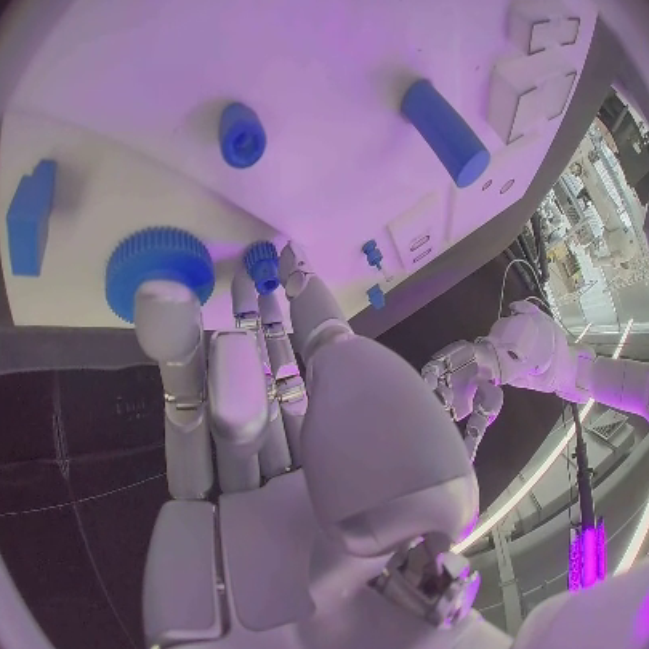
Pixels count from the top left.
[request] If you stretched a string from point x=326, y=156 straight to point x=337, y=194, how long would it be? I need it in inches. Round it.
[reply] About 1 in
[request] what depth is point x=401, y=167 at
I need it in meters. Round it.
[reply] About 0.11 m
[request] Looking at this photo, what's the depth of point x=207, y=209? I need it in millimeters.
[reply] About 83 mm
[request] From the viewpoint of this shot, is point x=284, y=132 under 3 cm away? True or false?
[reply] False
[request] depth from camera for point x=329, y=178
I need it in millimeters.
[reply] About 96 mm
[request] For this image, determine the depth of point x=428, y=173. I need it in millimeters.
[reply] About 122 mm
